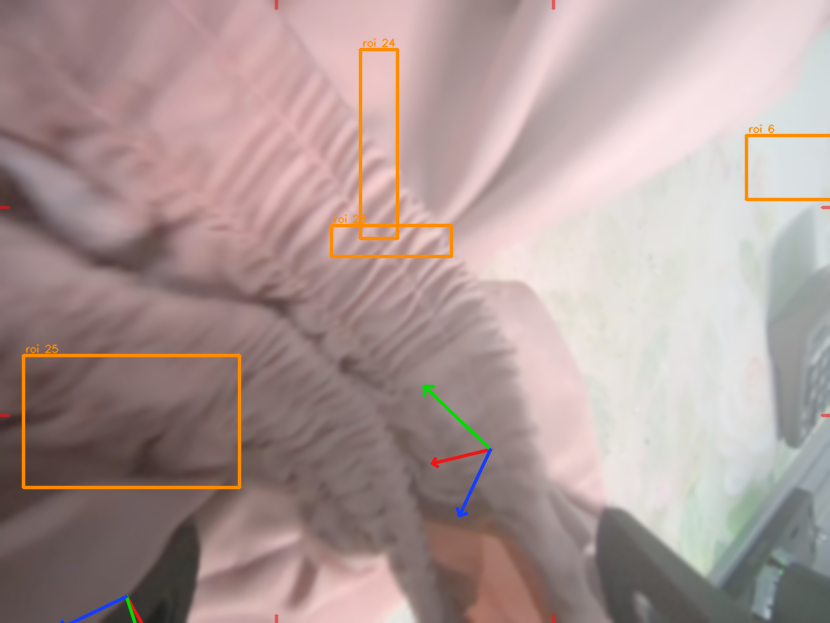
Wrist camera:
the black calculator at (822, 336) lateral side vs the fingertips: right
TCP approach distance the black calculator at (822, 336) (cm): 20.8
